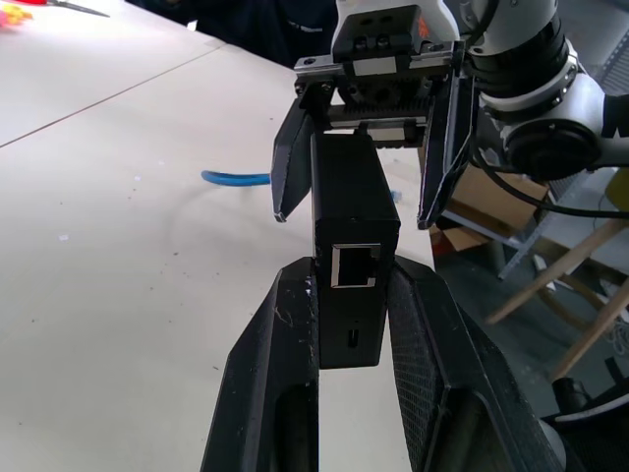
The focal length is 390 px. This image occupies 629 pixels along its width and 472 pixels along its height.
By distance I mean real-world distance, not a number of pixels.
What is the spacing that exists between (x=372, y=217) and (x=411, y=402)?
0.039m

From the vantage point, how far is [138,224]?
0.273m

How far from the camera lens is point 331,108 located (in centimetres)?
17.2

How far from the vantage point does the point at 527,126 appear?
10.14 inches

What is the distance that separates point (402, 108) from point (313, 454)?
0.137 metres

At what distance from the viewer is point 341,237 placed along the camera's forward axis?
0.088 m

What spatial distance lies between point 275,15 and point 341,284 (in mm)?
871

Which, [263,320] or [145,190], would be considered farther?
[145,190]

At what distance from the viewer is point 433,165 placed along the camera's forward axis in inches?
4.75

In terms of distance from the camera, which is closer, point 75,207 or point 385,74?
point 385,74

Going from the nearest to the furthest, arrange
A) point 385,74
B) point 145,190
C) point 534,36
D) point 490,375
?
point 490,375 < point 385,74 < point 534,36 < point 145,190

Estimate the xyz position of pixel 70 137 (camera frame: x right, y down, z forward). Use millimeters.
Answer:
(-206, -85, 324)

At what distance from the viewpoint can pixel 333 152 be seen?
0.384 feet

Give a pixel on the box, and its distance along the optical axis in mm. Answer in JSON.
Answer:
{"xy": [353, 210], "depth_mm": 89}

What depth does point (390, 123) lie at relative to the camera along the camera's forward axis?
16.5cm

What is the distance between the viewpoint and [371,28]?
15.2 cm

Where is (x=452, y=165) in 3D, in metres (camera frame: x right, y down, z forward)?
(0.042, -0.022, 0.118)

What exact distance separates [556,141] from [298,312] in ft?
0.842
